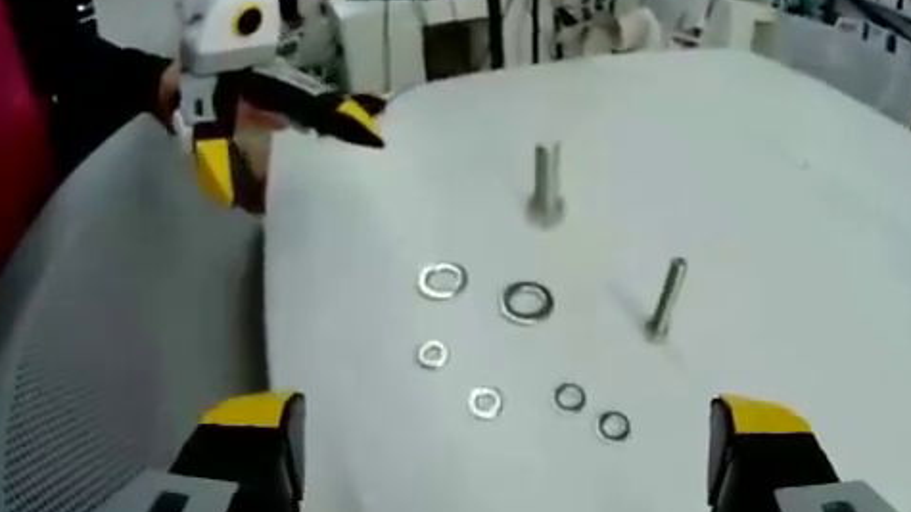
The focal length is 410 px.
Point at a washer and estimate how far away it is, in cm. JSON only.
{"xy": [526, 288], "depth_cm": 27.5}
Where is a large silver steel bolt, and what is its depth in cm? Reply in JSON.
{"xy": [547, 202], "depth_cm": 32.2}
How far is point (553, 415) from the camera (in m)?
0.20
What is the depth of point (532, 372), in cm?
22.2
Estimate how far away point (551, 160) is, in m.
0.30
